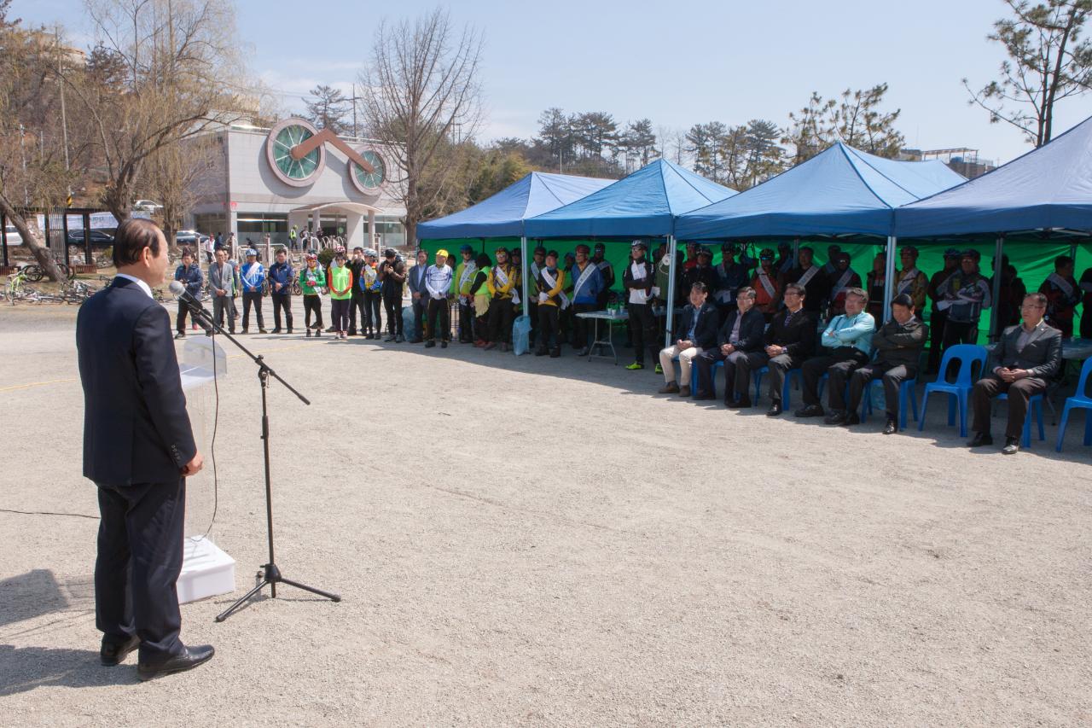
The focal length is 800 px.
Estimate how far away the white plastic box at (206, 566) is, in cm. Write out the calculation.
Edge pixels: (198, 535), (198, 601)
True size across the line of sight ≈ 32.0 cm
Size in the image = 601 - 535 = 66 px
Distance = focal length * true size / size in the image = 800 * 32.0 / 66 = 387.9 cm
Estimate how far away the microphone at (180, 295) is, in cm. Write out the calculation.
Edge pixels: (170, 282), (200, 311)
True size across the line of sight ≈ 17.8 cm
Size in the image = sqrt((200 - 170)^2 + (311 - 282)^2) = 42 px
Distance = focal length * true size / size in the image = 800 * 17.8 / 42 = 339.0 cm
